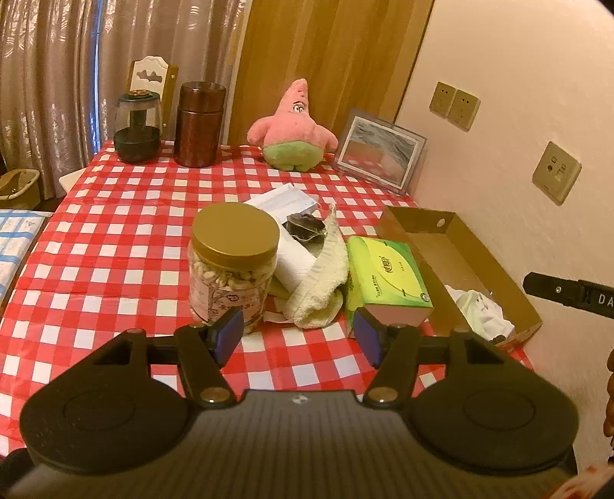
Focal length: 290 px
What is the distance between the camera and the brown canister at <200, 123>? Round it.
58 centimetres
closer one? the spot at <148, 286> / the brown cardboard box at <415, 223>
the spot at <148, 286>
How far into the scene is the spot at <238, 75>, counting from the camera? Round it.
65 centimetres
What's the depth of the green soft tissue pack at <388, 276> in this frame? Round it.
35 centimetres
